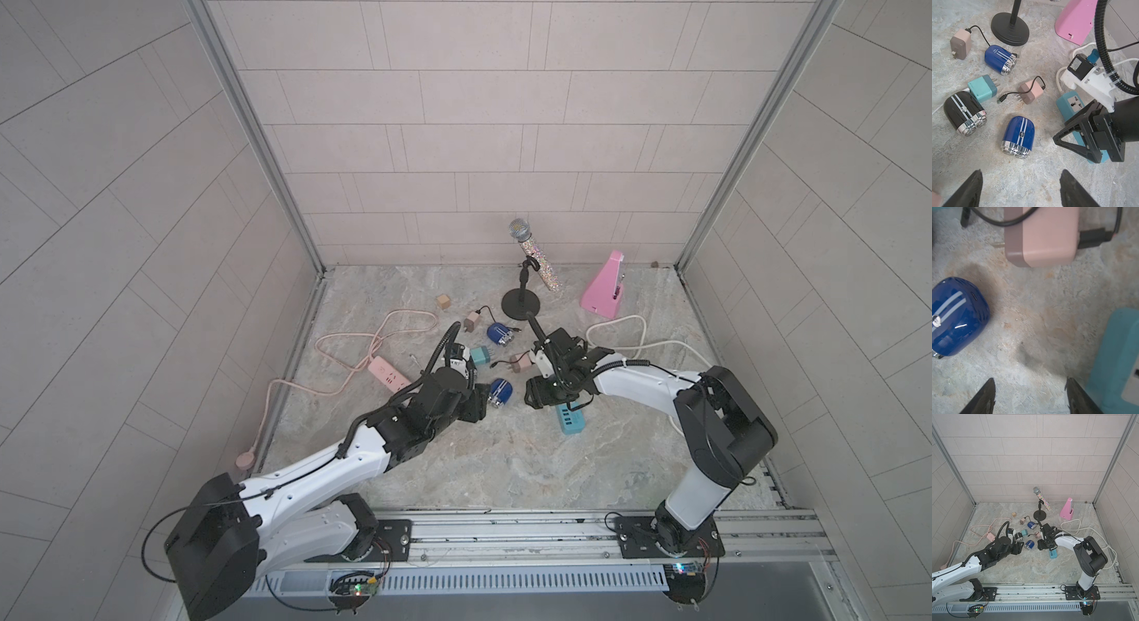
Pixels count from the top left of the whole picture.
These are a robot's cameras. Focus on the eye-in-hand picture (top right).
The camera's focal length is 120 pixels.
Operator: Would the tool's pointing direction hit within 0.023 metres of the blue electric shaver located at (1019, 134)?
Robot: No.
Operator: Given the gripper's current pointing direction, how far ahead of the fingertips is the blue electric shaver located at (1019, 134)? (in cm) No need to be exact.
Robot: About 11 centimetres.
